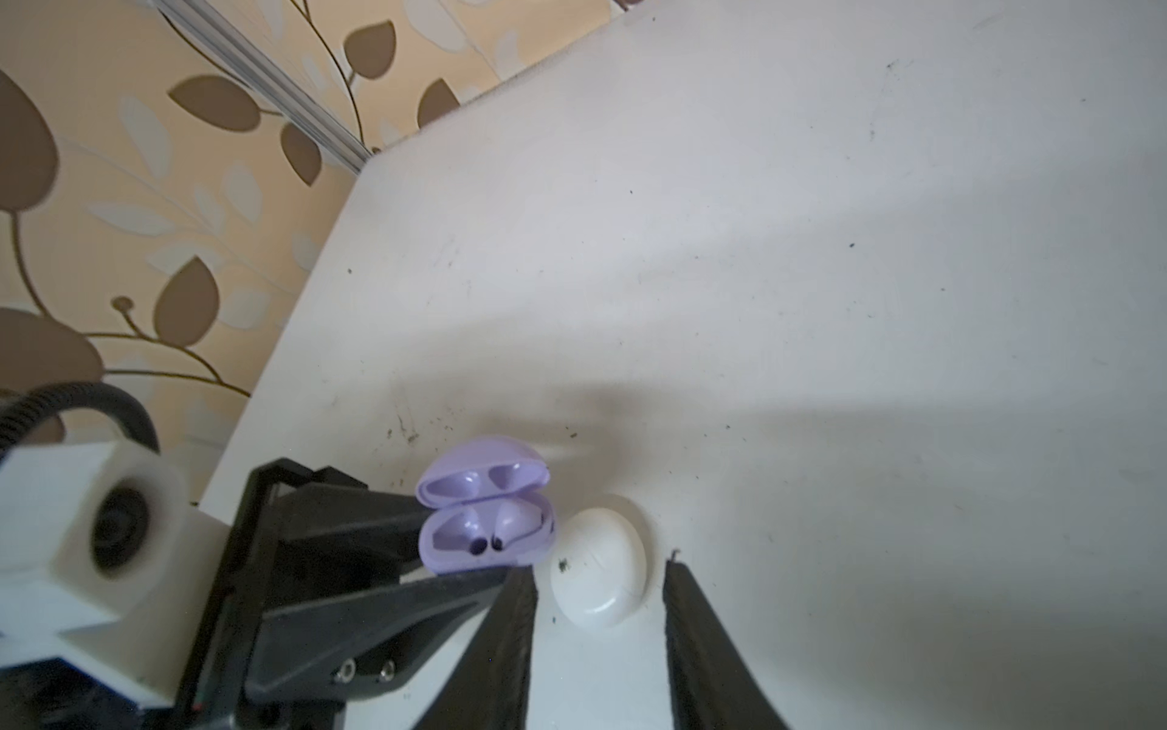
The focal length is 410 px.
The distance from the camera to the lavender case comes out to 6 in.
